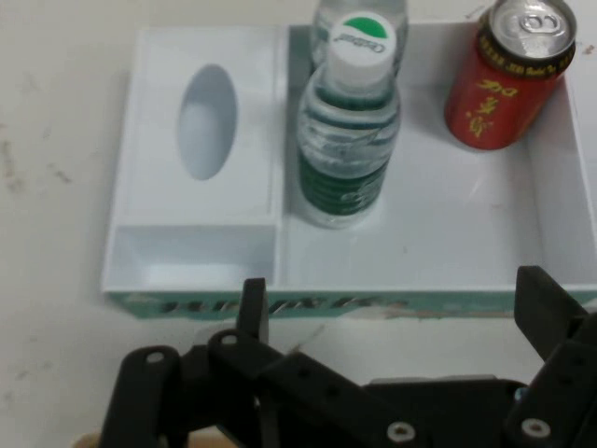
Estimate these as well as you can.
red can pixel: column 508, row 78
the spot at column 485, row 427 / the spot at column 303, row 364 distance: 3.6 centimetres.
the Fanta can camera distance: No Fanta can in view.
